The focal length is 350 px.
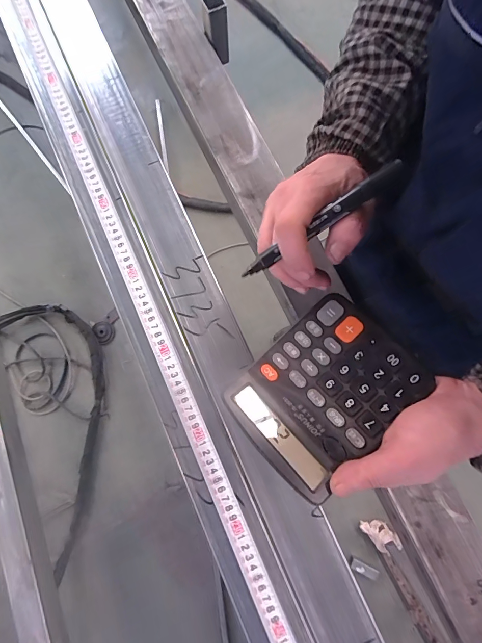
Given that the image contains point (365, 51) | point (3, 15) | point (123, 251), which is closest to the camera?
point (365, 51)

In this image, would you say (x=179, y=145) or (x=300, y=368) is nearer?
(x=300, y=368)

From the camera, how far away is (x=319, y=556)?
14.26 inches

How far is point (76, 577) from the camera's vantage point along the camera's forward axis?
114.6cm

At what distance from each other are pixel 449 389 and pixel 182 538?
3.923 feet

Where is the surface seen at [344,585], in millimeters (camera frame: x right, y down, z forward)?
(104, 266, 357)

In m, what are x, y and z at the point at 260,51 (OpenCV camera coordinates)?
(0.082, -1.142, 1.460)

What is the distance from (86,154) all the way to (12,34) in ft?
0.737

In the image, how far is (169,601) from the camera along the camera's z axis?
1.173 m

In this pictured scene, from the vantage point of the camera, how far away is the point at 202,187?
1.379 m

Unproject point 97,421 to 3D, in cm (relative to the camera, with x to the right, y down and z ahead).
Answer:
(-51.0, 35.4, 123.9)

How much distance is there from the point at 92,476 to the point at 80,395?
280 mm

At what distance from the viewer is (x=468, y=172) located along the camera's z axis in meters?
0.225

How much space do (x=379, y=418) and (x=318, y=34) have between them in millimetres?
1771

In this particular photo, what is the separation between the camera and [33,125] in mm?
1447

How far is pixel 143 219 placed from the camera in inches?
16.79

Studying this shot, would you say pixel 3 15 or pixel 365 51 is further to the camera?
pixel 3 15

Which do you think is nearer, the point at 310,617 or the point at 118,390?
the point at 310,617

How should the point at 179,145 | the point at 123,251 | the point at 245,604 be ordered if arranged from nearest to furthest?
the point at 245,604 < the point at 123,251 < the point at 179,145

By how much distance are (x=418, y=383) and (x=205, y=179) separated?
1.291m

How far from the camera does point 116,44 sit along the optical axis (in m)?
1.453

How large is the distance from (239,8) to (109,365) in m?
1.561

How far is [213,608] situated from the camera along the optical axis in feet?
3.773
